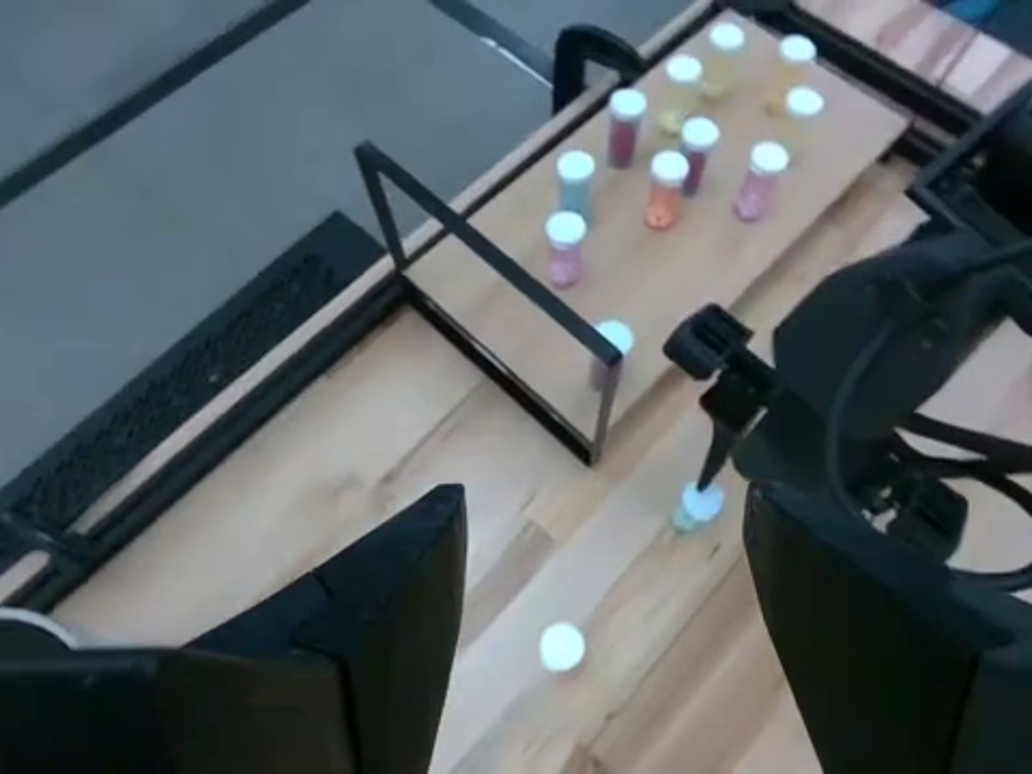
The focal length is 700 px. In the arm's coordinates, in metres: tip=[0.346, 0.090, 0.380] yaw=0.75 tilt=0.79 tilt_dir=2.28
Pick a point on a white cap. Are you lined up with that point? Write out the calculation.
White cap: at (562, 637)
Going straight down, the gripper lands at: (537, 673)
Error right in the picture ≈ 0.013 m
Error up in the picture ≈ 0.017 m
Picture right, in the arm's axes = (cos(yaw), sin(yaw)) = (cos(0.75), sin(0.75)) = (0.732, 0.682)
Picture up, in the arm's axes = (-sin(yaw), cos(yaw)) = (-0.682, 0.732)
Move = error right × picture right + error up × picture up = 0.013 × (0.732, 0.682) + 0.017 × (-0.682, 0.732) = (-0.002, 0.021) m
Goal = tip + move = (0.346, 0.090) + (-0.002, 0.021) = (0.344, 0.111) m
Distance to move = √((-0.002)² + 0.021²) = 0.021 m
Lined up (within 0.02 m)? 0.021 ≥ 0.02, so no
